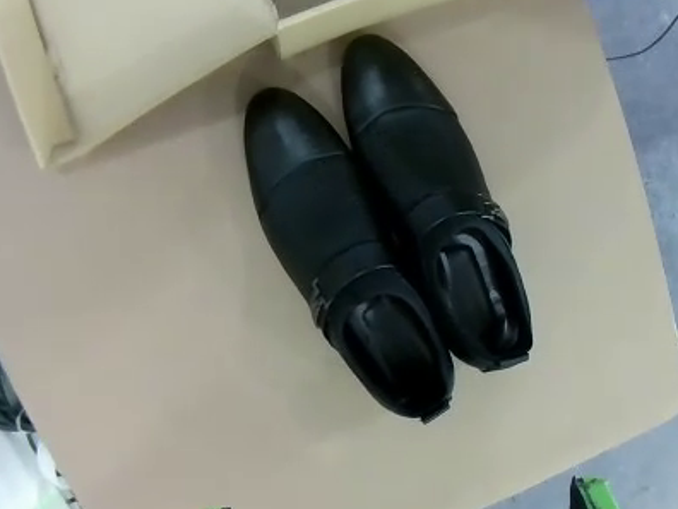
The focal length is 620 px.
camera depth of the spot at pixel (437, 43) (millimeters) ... 490
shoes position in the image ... (380, 245)
